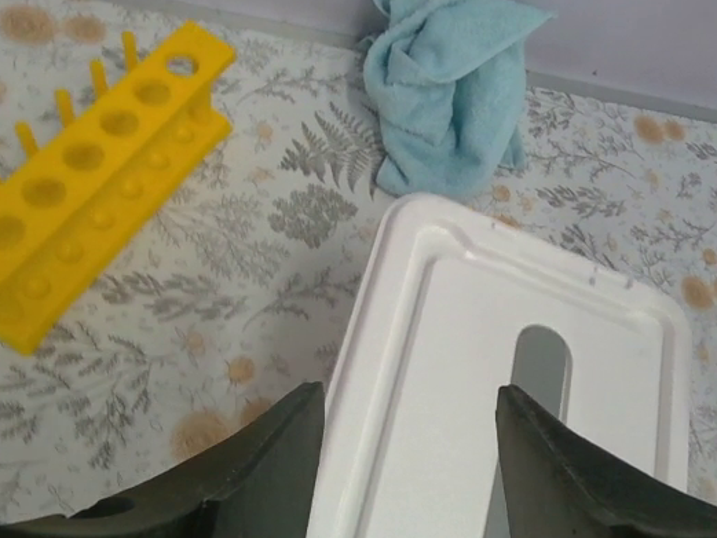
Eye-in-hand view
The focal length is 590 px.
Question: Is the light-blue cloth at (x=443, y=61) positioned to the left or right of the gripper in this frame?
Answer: right

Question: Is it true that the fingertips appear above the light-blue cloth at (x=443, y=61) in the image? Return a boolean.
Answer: False

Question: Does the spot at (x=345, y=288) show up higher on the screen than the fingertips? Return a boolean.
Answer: True

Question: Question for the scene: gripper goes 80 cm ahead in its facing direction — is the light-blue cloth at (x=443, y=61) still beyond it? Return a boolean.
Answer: False

